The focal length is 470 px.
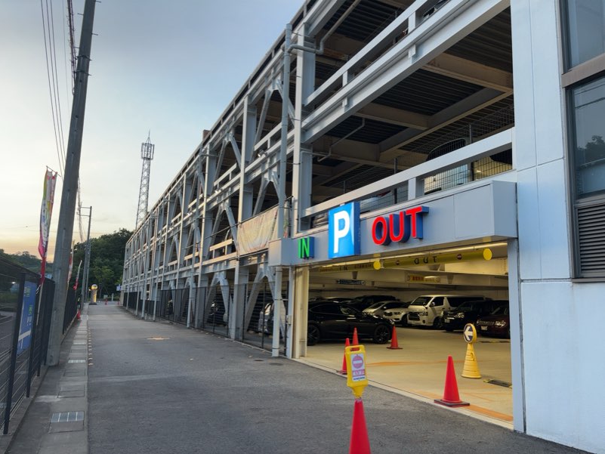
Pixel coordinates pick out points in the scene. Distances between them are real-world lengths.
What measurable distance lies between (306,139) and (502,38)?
19.2ft

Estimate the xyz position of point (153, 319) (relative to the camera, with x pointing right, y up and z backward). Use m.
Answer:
(-10.41, -6.50, -33.21)

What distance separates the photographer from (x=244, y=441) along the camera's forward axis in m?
5.70

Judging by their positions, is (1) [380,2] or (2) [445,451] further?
(1) [380,2]

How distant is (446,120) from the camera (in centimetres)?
1413

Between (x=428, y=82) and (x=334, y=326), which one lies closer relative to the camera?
(x=428, y=82)

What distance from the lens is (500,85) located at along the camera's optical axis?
11144 millimetres

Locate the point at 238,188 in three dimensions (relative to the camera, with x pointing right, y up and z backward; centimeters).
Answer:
(-285, 171, -2111)

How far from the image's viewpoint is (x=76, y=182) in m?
12.4

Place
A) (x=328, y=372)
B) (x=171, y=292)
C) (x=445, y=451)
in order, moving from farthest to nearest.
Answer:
(x=171, y=292) > (x=328, y=372) > (x=445, y=451)

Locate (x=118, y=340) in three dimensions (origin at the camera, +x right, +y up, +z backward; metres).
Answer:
(-6.89, -4.25, -17.81)

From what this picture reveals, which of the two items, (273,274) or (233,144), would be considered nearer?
(273,274)

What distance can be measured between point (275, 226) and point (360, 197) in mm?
4686

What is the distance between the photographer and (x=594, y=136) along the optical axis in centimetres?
585

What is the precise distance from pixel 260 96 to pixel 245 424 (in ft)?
50.3

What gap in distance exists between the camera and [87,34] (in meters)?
12.8

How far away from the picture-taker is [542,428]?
5.90 m

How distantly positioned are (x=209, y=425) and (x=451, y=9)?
7.81 meters

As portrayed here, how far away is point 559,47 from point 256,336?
51.4ft

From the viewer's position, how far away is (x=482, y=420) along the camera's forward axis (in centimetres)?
681

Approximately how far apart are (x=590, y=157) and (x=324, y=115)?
321 inches

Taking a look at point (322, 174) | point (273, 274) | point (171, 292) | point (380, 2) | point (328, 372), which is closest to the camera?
point (328, 372)

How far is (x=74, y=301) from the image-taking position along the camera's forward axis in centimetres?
2821
